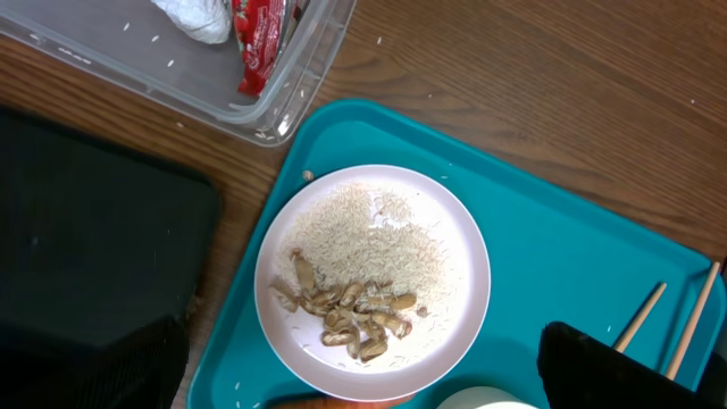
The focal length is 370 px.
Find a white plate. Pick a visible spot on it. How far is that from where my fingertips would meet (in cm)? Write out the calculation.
Where the fingertips would meet: at (360, 336), depth ≈ 9.5 cm
White plate: at (352, 382), depth ≈ 29.5 cm
Ahead = object depth - fingertip depth = 29.5 - 9.5 = 20.0 cm
Right of the fingertips ≈ -0.9 cm
Down from the fingertips ≈ 10.8 cm
Total distance = √(ahead² + right² + down²) = √(20.0² + (-0.9)² + 10.8²) = 22.7 cm
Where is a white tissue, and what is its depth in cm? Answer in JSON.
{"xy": [200, 17], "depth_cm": 25.1}
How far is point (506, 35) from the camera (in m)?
0.322
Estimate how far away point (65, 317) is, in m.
0.279
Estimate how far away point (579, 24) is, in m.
0.329
